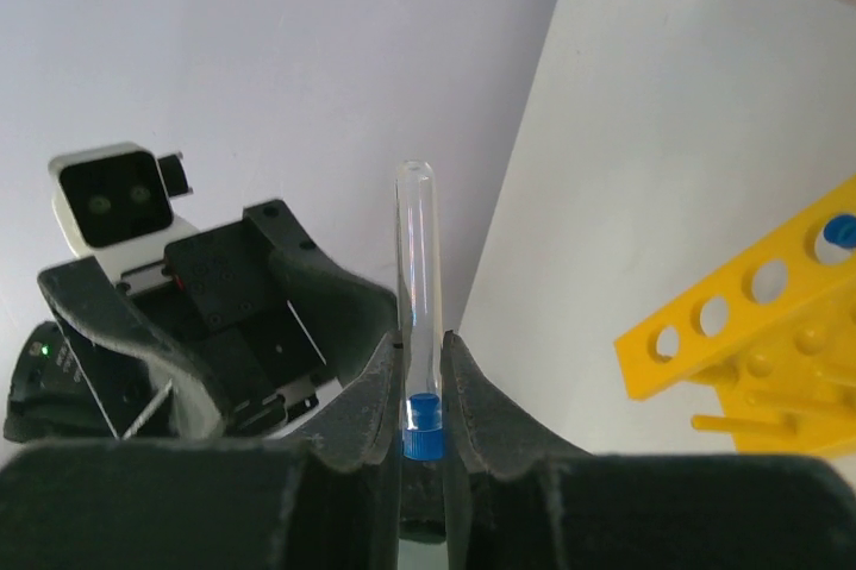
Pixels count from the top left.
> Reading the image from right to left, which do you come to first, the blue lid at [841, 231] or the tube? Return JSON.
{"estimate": "the blue lid"}
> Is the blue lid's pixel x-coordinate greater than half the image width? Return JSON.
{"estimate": "yes"}
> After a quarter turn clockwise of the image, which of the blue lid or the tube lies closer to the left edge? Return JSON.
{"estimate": "the tube"}
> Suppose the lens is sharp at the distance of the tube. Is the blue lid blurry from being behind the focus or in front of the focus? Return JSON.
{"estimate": "behind the focus"}
